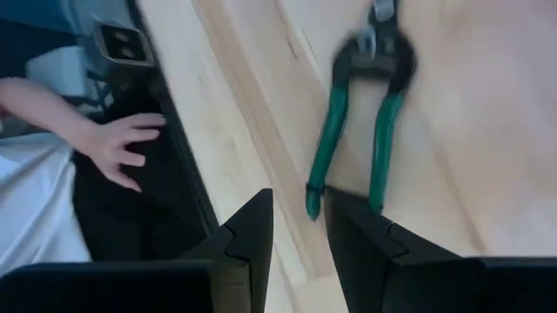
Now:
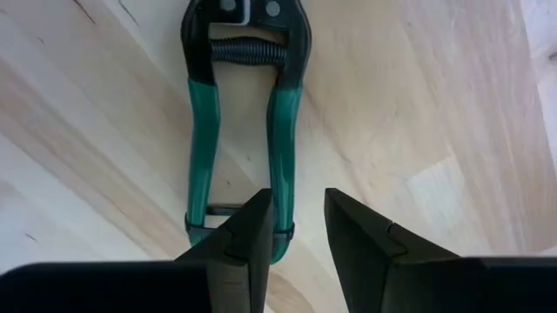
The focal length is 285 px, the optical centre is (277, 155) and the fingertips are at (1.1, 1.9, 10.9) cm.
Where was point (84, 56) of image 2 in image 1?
[286, 74]
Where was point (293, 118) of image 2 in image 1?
[392, 119]
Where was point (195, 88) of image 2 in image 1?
[333, 93]
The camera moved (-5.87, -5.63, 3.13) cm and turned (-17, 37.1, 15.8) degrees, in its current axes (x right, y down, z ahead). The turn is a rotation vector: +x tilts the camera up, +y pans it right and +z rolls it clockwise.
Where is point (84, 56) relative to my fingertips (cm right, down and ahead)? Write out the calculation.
In image 1: (286, 74)
Lens distortion: small
Without the rotation = (286, 74) rotated by (17, -37.1, -15.8) degrees = (4, -38)
Parallax in y = -38 - 56 = -94 px
Pixels from centre = -38 - 155 = -193 px
Depth = (focal length × move down - pixels from centre × move ahead) / parallax = (285 × (-5.63) - (-193) × 3.13) / (-94) = (-1604.55 - (-604.09)) / (-94) = -1000.46 / (-94) = 10.6 cm
Right of the camera = (x - centre x) × depth / focal length = (84 - 277) × 10.6 / 285 = -7.2 cm
Down from the camera = (y - centre y) × depth / focal length = (56 - 155) × 10.6 / 285 = -3.7 cm
From the fingertips = (right, down, depth) - fingertips = (-7.2, -3.7, 10.6) - (1.1, 1.9, 10.9) = (-8.3, -5.6, -0.3) cm
Between the fingers? no
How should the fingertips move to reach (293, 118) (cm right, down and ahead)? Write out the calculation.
In image 1: (392, 119)
Lens distortion: small
Without the rotation = (392, 119) rotated by (17, -37.1, -15.8) degrees = (174, 22)
Parallax in x = 174 - 293 = -119 px
Pixels from centre = 174 - 277 = -103 px
Depth = (focal length × move right - pixels from centre × move ahead) / parallax = (285 × (-5.87) - (-103) × 3.13) / (-119) = (-1672.95 - (-322.39)) / (-119) = -1350.56 / (-119) = 11.3 cm
Right of the camera = (x - centre x) × depth / focal length = (293 - 277) × 11.3 / 285 = 0.6 cm
Down from the camera = (y - centre y) × depth / focal length = (118 - 155) × 11.3 / 285 = -1.5 cm
From the fingertips = (right, down, depth) - fingertips = (0.6, -1.5, 11.3) - (1.1, 1.9, 10.9) = (-0.5, -3.4, 0.4) cm
Between the fingers? no
